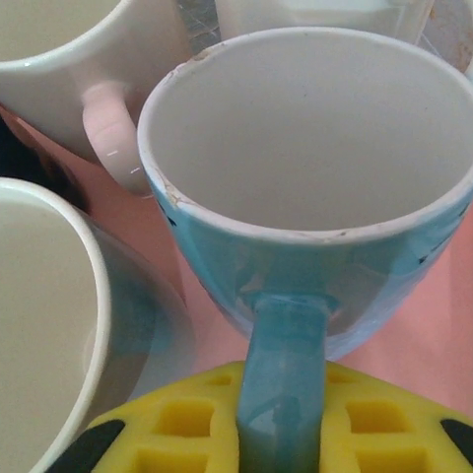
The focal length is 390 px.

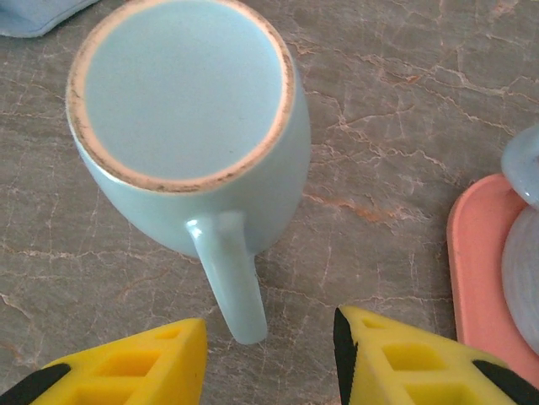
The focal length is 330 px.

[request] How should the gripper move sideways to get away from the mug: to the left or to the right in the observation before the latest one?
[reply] Right
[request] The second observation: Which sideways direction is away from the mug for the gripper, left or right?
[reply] Left
